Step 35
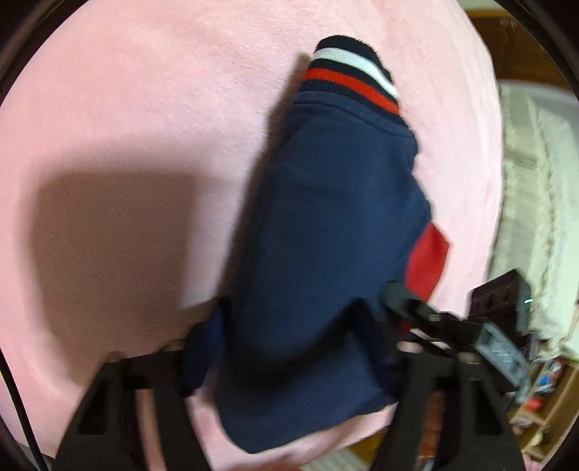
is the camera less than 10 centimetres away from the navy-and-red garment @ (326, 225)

yes

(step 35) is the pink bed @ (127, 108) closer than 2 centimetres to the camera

no

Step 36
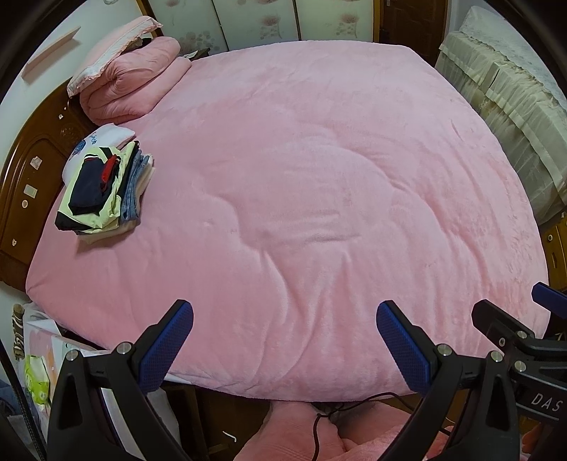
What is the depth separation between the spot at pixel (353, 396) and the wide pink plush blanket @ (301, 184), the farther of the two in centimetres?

17.0 centimetres

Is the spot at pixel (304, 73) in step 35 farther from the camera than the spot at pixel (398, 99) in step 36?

no

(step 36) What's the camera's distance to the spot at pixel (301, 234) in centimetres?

42.4 centimetres

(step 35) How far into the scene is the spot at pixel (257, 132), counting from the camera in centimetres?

8.7 centimetres

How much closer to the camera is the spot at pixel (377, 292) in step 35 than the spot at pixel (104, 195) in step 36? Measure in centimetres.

31.5 centimetres

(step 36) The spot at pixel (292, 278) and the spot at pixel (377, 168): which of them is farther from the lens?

the spot at pixel (377, 168)

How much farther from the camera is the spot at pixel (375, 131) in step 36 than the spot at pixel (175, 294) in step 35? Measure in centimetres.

42.8 centimetres

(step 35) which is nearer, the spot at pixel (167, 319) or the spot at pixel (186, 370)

the spot at pixel (186, 370)

